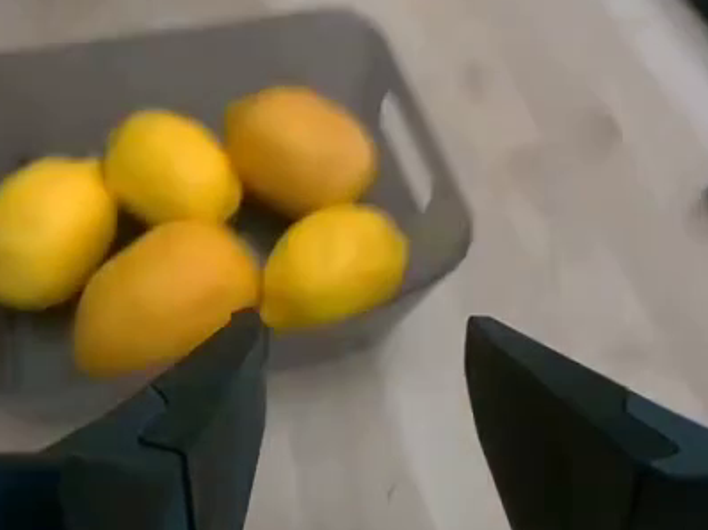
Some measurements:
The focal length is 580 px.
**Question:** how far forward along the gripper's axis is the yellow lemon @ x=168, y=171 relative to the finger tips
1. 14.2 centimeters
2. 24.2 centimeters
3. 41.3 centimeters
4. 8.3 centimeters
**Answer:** 1

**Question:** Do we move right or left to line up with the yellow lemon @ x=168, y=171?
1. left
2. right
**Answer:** 1

